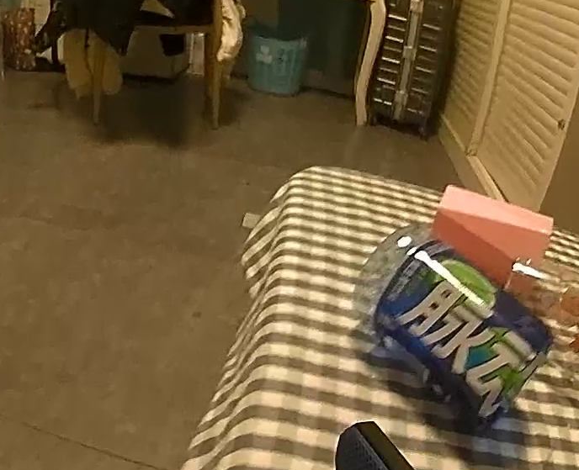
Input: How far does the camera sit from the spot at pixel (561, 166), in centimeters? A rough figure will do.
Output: 124
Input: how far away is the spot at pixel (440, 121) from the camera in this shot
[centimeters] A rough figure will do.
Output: 243
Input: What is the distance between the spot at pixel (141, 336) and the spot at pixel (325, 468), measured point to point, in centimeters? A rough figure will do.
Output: 82
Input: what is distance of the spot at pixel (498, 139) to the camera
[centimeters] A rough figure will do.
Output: 177
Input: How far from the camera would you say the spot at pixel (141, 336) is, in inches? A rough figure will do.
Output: 39
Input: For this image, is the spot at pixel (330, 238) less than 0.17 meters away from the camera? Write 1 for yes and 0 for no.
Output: 0
